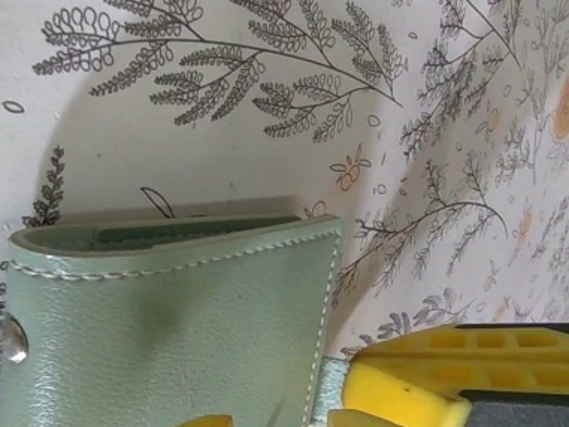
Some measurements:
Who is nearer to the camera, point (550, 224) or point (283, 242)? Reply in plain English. Measured from the camera, the closer of point (550, 224) and point (283, 242) is point (283, 242).
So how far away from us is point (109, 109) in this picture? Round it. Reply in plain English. The depth at point (109, 109) is 10 centimetres.
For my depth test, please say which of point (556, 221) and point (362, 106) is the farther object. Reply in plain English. Checking point (556, 221) against point (362, 106), the farther from the camera turns out to be point (556, 221).
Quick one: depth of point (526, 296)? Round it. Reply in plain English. The image puts point (526, 296) at a depth of 35 centimetres.
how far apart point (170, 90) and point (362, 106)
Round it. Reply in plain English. Point (170, 90) and point (362, 106) are 7 centimetres apart.
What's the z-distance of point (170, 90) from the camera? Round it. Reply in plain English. Seen from the camera, point (170, 90) lies at a depth of 11 centimetres.
